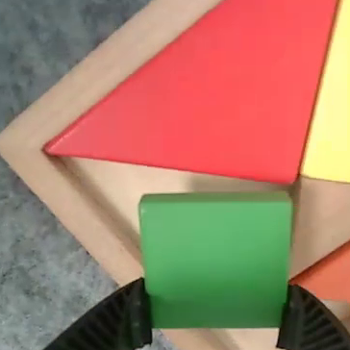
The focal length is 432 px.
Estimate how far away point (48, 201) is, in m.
0.123
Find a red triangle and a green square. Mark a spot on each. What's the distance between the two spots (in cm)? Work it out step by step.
Red triangle: at (212, 88), depth ≈ 11.4 cm
Green square: at (216, 256), depth ≈ 11.1 cm
Gap in the image plane ≈ 4.4 cm
Depth gap = 11.4 - 11.1 = 0.3 cm
Straight-line distance = √(gap in the image plane² + depth gap²) = √(4.4² + 0.3²) = 4.4 cm
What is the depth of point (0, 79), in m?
0.119
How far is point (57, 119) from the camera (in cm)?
11.6
